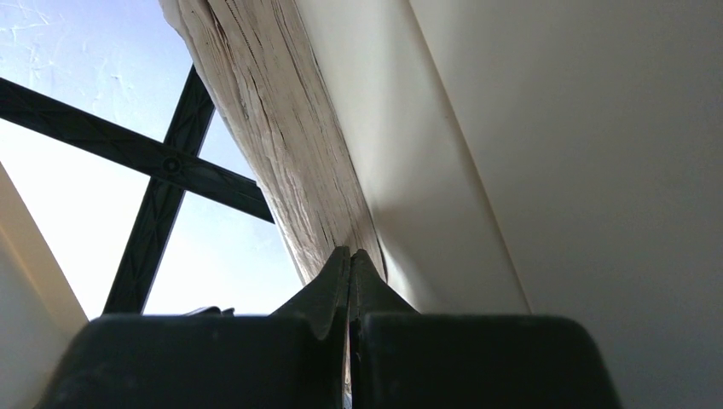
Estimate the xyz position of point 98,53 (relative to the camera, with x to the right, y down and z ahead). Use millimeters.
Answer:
(-274, -165, 386)

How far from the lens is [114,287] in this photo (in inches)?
10.77

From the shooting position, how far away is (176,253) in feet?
1.764

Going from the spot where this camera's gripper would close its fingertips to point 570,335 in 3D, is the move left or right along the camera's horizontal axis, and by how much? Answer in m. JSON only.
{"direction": "right", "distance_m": 0.022}

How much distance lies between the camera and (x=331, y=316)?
0.254 ft

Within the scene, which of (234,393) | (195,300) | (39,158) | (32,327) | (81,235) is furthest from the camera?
(195,300)

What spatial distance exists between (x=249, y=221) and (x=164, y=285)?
0.163 meters

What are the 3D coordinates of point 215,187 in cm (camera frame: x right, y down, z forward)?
(-10.8, -1.7, 28.1)

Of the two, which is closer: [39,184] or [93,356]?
[93,356]

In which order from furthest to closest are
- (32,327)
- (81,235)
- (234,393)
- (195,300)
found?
(195,300)
(81,235)
(32,327)
(234,393)

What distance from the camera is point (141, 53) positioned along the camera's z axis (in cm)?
39.9

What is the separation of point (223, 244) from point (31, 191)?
23.4cm

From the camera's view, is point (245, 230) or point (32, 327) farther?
point (245, 230)

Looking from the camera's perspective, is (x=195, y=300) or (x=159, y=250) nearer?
(x=159, y=250)

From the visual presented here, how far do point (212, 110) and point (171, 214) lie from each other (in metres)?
0.087

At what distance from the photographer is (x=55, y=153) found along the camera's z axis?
0.416m

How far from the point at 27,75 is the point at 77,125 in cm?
20.3

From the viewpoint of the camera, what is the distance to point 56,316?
0.837 feet

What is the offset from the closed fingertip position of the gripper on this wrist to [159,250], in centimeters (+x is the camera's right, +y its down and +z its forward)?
(-14.9, 1.4, 13.2)

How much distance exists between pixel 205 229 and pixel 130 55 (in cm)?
24.2

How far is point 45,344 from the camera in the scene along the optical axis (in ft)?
0.802

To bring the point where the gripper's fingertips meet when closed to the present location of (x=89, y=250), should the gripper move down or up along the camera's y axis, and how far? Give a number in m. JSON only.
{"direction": "down", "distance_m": 0.036}

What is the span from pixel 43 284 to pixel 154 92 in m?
0.253

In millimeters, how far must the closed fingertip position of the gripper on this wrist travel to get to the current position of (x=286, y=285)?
527

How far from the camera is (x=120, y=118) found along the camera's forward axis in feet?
1.388

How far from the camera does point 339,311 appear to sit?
0.273 ft

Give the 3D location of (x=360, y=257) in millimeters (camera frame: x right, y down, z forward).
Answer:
(1, 17, 128)
